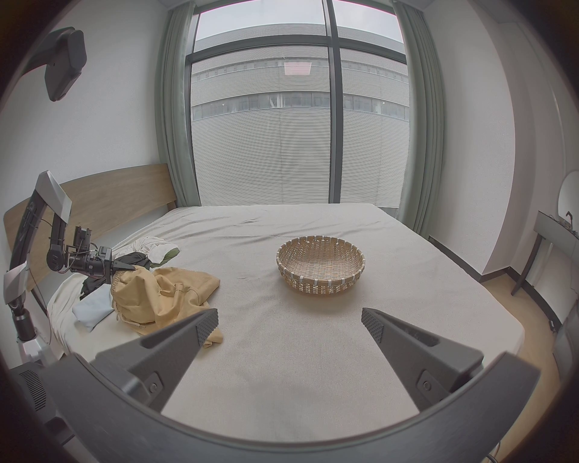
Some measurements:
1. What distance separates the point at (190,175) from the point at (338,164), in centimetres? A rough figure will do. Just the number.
137
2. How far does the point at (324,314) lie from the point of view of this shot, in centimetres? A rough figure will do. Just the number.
36
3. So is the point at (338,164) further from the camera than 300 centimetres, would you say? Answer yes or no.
no
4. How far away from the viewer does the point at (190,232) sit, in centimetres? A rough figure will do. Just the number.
84
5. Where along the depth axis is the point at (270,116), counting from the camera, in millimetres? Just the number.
1219
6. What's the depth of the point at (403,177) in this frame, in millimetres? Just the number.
1261
